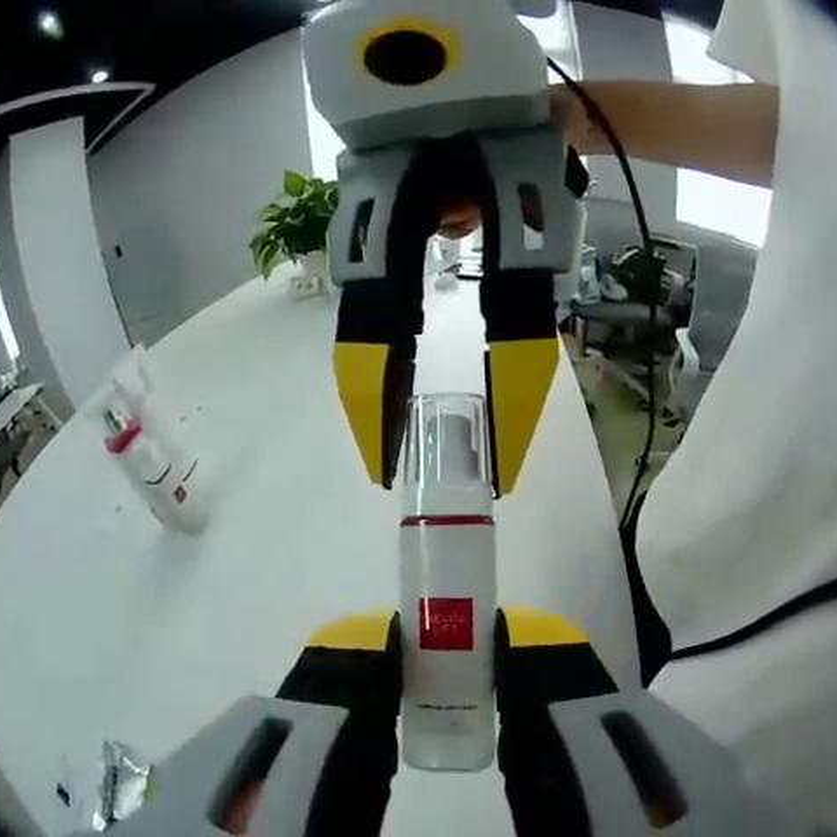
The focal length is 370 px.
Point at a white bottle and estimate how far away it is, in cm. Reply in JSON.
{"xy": [445, 637], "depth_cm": 9.0}
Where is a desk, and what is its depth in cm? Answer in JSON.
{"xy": [283, 506], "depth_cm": 35.0}
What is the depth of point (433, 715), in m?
0.08
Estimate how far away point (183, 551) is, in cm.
30.5
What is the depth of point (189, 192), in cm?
179.9
